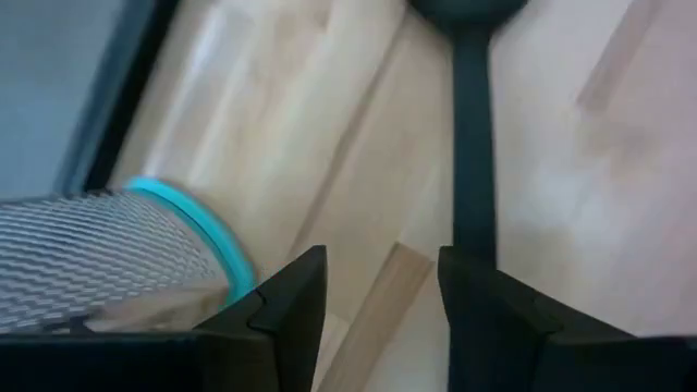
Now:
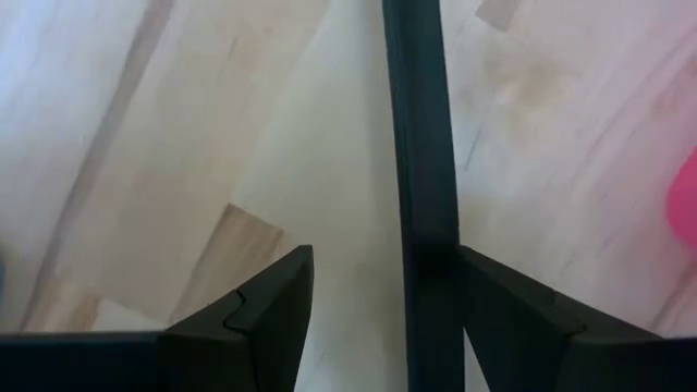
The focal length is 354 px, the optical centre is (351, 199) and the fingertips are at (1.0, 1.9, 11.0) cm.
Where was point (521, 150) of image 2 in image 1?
[616, 205]
